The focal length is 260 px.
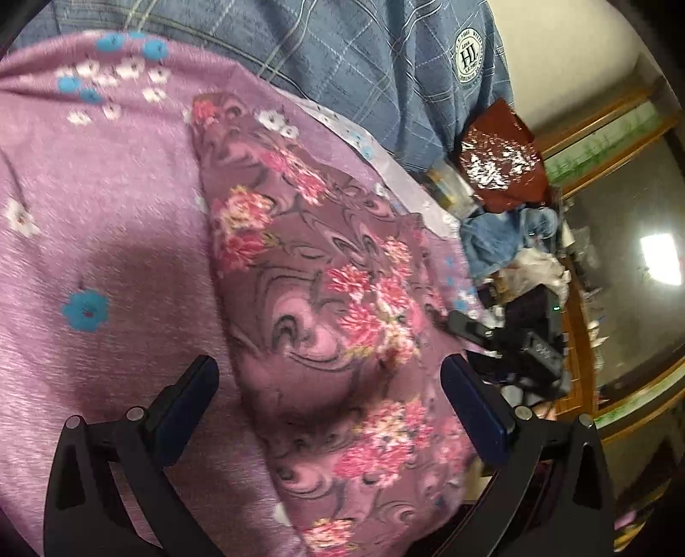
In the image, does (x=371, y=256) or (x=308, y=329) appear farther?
(x=371, y=256)

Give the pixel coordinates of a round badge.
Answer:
(469,56)

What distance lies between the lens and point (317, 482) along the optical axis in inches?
3.99

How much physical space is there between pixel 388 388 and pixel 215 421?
0.09 m

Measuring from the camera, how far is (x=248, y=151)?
0.13m

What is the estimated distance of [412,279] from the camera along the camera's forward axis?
0.23 meters

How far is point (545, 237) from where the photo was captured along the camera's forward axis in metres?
0.53

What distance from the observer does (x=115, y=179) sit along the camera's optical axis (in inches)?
4.33

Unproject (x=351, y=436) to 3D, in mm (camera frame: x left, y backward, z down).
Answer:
(-11, -117, 79)

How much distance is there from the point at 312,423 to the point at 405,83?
1.353ft

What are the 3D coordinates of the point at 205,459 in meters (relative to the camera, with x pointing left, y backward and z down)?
(0.057, -0.090, 0.082)

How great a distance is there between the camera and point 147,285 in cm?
10.6

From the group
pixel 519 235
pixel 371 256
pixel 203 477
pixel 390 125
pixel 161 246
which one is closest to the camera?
pixel 203 477

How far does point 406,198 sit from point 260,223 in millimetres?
331

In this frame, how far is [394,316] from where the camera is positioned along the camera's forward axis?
0.482 feet

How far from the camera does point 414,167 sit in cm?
50.7

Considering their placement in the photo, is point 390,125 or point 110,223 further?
point 390,125

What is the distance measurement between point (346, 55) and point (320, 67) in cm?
4.0
